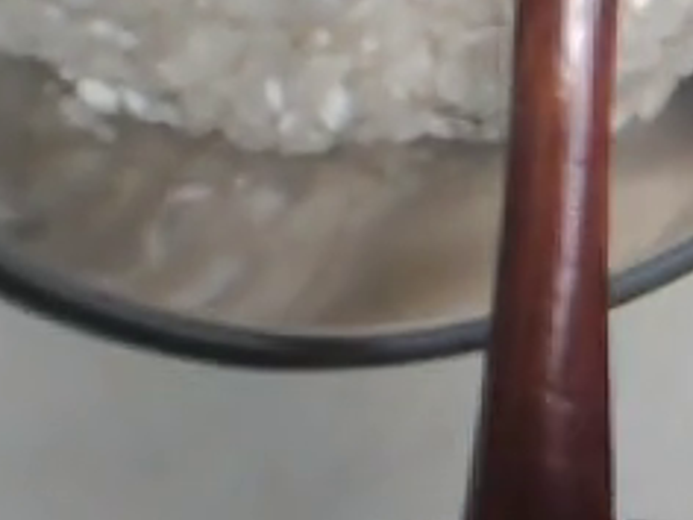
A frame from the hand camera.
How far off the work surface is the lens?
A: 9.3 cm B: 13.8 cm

B

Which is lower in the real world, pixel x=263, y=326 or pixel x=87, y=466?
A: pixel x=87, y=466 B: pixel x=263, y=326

A

